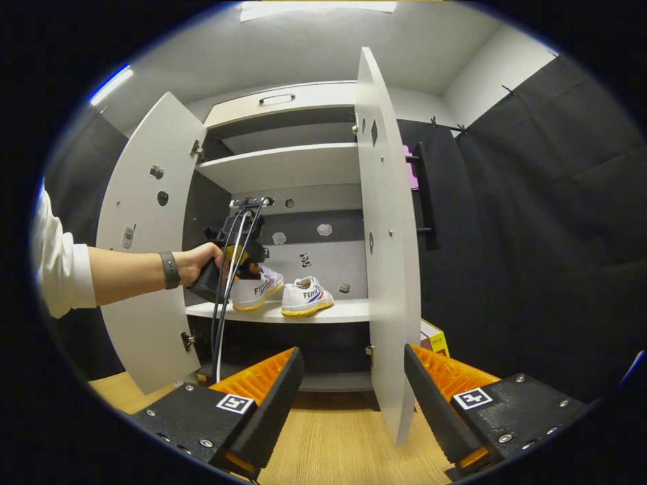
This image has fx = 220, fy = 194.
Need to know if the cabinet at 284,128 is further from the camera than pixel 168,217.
Yes

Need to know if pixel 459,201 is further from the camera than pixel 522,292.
Yes

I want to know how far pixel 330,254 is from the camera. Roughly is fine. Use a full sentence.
The camera sees pixel 330,254 at a depth of 29 in.

